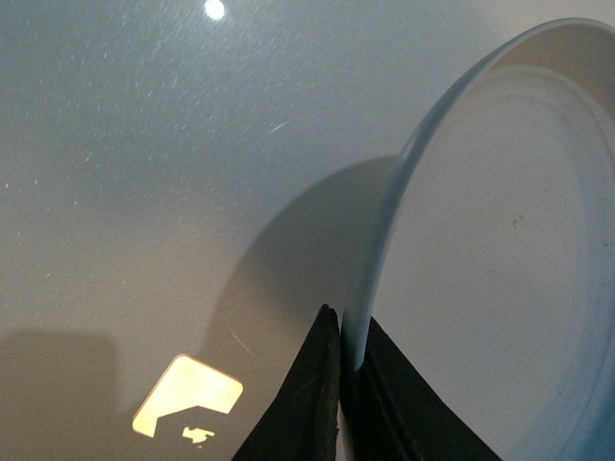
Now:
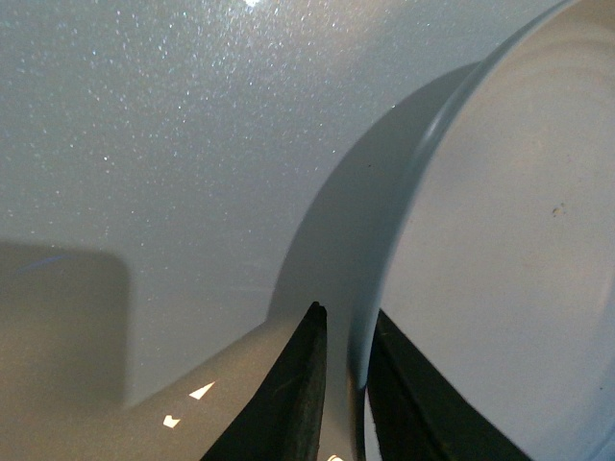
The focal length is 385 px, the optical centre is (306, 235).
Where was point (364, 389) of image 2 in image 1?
on the gripper
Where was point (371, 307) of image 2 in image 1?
on the gripper
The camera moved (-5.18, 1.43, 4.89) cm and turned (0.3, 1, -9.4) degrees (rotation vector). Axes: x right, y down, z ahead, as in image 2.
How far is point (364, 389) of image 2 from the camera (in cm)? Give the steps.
Match in image 1: it moves with the camera, so can't triangulate
Estimated depth ≈ 9.3 cm
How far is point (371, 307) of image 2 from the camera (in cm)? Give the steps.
Match in image 1: it moves with the camera, so can't triangulate
Estimated depth ≈ 10.5 cm
